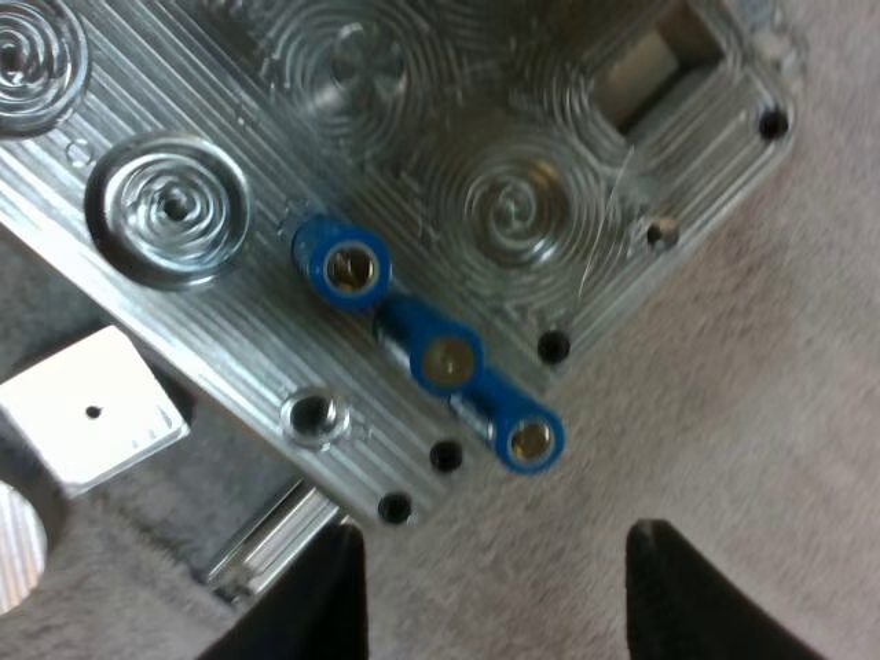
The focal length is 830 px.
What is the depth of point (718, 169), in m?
0.252
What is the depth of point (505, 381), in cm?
22.8
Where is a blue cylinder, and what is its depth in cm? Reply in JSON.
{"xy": [344, 260], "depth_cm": 20.5}
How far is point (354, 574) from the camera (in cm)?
9.9
